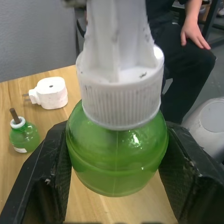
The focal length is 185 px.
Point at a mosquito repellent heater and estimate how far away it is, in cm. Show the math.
Position in the image: (49, 92)
Edges: (29, 96), (66, 91)
Size in the image = sqrt((66 - 29)**2 + (96 - 91)**2) = 37 px
Real size ~ 7.6 cm
Depth = focal length * real size / size in the image = 185 * 7.6 / 37 = 38.0 cm
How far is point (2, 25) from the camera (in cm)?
63.6
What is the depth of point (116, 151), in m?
0.060
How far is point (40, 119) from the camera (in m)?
0.351
